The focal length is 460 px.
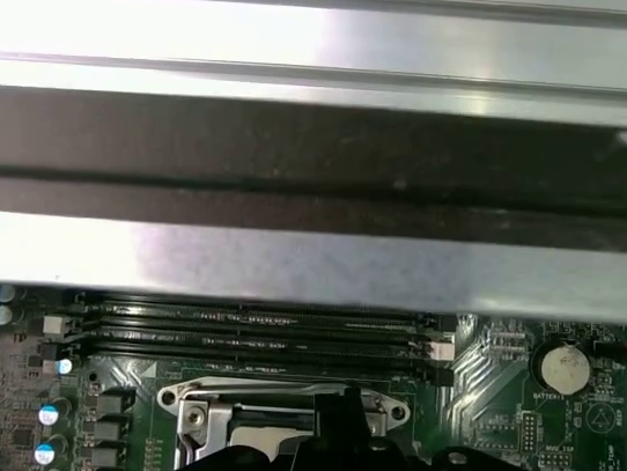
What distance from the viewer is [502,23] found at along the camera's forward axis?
22.6 centimetres

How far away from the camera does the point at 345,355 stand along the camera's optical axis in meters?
0.187

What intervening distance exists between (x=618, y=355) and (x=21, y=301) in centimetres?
24.6

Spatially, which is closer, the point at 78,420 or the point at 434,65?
the point at 78,420

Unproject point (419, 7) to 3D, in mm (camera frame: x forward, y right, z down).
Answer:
(226, 52, -113)

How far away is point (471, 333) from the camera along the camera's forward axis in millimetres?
190

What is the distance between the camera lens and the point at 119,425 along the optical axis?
0.590 feet

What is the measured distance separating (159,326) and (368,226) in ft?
0.540

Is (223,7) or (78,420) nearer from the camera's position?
(78,420)

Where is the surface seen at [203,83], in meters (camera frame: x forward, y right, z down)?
(0.225, -0.054, -0.074)

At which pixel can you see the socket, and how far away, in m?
(281,416), 0.182 m

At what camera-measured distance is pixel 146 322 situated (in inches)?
7.35

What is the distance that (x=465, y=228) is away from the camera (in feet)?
0.138

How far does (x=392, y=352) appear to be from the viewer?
187 mm

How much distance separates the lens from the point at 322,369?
0.612ft

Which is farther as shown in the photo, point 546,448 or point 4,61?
point 4,61

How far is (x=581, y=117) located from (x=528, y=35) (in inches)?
1.92
